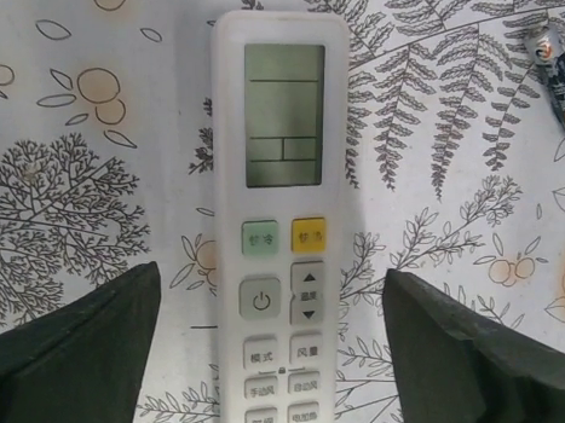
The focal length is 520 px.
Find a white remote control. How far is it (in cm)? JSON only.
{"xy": [278, 50], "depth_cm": 13.4}
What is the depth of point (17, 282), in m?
0.153
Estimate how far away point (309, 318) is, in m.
0.153
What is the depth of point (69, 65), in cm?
14.1
